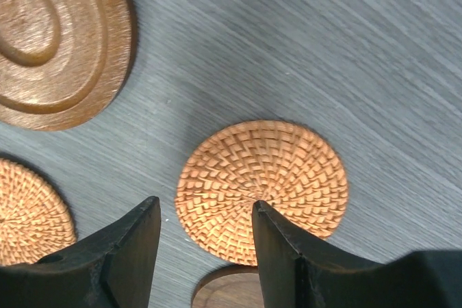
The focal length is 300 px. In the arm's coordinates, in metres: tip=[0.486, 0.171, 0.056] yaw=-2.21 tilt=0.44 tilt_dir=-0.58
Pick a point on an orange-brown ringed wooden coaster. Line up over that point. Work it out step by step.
Orange-brown ringed wooden coaster: pixel (32, 56)
Going straight down, the gripper lands at: (207, 174)
Error right in the image ≈ -0.090 m
Error up in the image ≈ 0.068 m
Image right, in the arm's axes = (cos(yaw), sin(yaw)) = (cos(-2.21), sin(-2.21)) = (-0.597, -0.803)
Image up, in the arm's axes = (-sin(yaw), cos(yaw)) = (0.803, -0.597)
Move = error right × image right + error up × image up = -0.090 × (-0.597, -0.803) + 0.068 × (0.803, -0.597) = (0.108, 0.032) m
New position = tip + move = (0.486, 0.171) + (0.108, 0.032) = (0.594, 0.203) m
Distance to move = √(0.108² + 0.032²) = 0.113 m
Lined up already (within 0.02 m)? 0.113 ≥ 0.02, so no
